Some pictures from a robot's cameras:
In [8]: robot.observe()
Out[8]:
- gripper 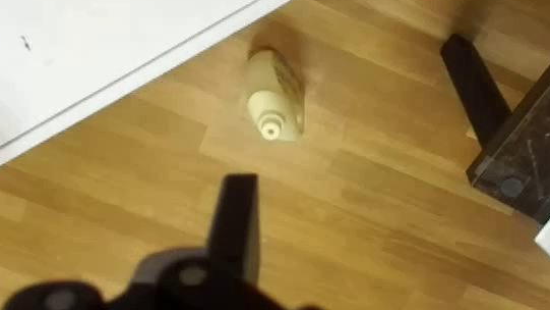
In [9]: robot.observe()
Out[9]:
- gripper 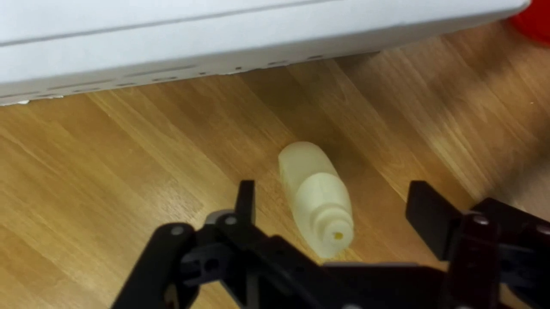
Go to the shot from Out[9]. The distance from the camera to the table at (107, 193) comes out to 21 cm.
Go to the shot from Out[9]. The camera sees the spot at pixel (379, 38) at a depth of 13 cm.
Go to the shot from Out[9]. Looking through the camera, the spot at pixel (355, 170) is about 22 cm away.
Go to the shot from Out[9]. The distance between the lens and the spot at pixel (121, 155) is 21 cm.
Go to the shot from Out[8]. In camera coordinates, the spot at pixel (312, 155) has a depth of 63 cm.
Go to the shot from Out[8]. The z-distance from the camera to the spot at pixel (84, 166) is 65 cm.
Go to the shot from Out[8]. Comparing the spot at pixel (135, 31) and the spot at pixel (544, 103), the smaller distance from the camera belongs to the spot at pixel (544, 103).
